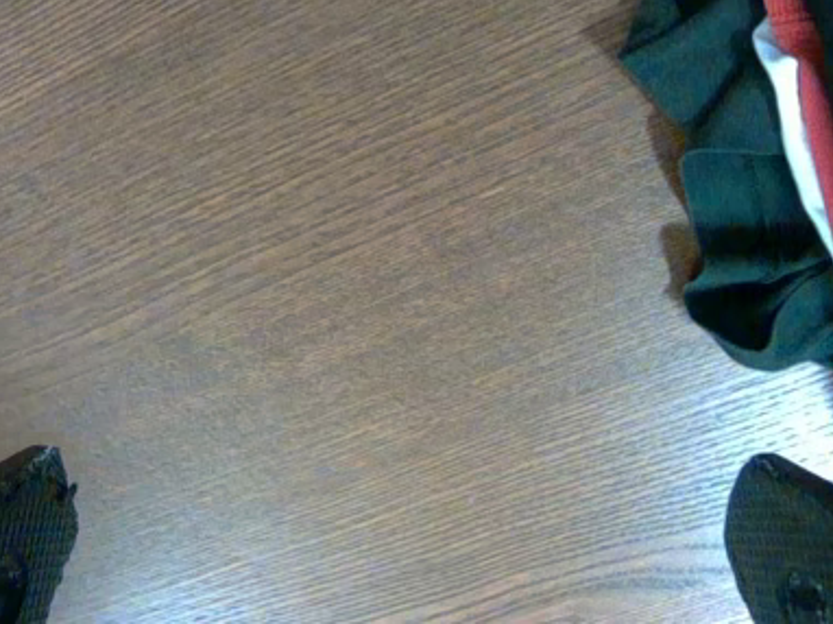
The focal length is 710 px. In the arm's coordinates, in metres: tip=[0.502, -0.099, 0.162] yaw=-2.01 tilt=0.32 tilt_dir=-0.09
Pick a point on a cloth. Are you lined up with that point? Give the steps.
Cloth: pixel (766, 304)
Spot straight below the gripper: (453, 266)
Error right in the image ≈ 0.106 m
Error up in the image ≈ -0.008 m
Image right, in the arm's axes = (cos(yaw), sin(yaw)) = (cos(-2.01), sin(-2.01)) = (-0.425, -0.905)
Image up, in the arm's axes = (-sin(yaw), cos(yaw)) = (0.905, -0.425)
Move = error right × image right + error up × image up = 0.106 × (-0.425, -0.905) + (-0.008) × (0.905, -0.425) = (-0.052, -0.093) m
Goal = tip + move = (0.502, -0.099) + (-0.052, -0.093) = (0.450, -0.192) m
Length of the move = √((-0.052)² + (-0.093)²) = 0.107 m
Lined up (within 0.02 m)? 0.107 ≥ 0.02, so no
